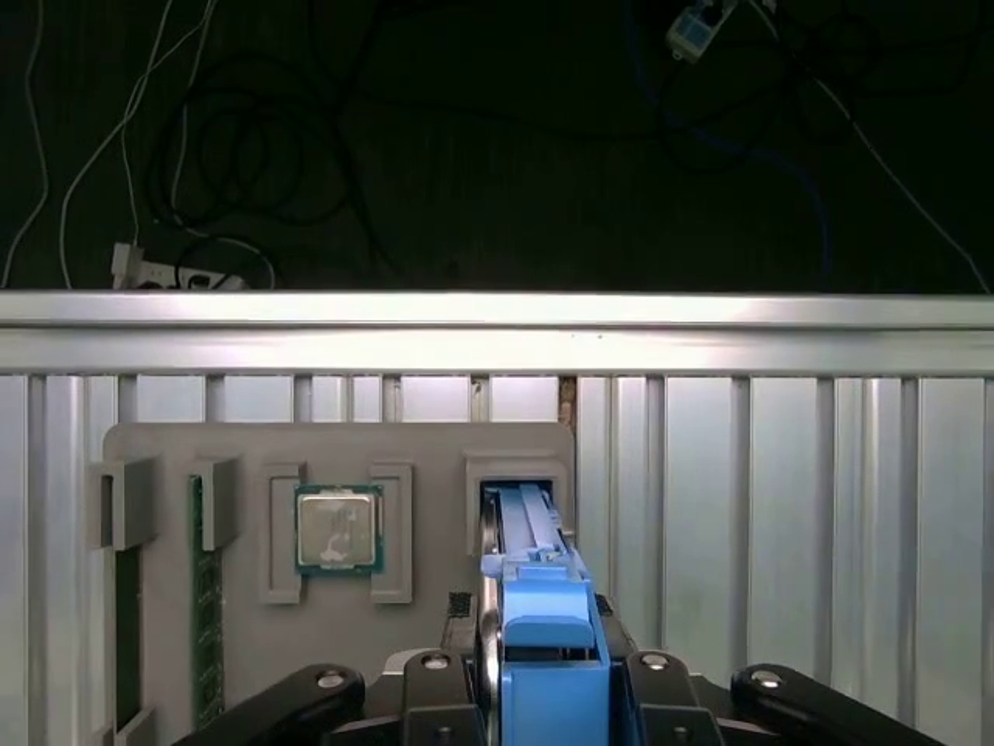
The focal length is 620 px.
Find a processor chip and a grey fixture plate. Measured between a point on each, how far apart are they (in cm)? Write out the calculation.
Processor chip: at (339, 529), depth ~ 25.6 cm
Grey fixture plate: at (421, 449), depth ~ 26.9 cm
Gap in the image plane ~ 4.6 cm
Depth gap = 26.9 - 25.6 = 1.3 cm
Total distance = sqrt(gap in the image plane**2 + depth gap**2) = sqrt(4.6**2 + 1.3**2) = 4.8 cm
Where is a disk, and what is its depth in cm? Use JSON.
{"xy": [545, 622], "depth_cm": 11.9}
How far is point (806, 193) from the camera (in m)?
1.11
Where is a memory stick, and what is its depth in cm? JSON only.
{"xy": [198, 599], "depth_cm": 24.8}
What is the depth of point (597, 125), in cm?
110.1
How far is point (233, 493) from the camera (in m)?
0.26
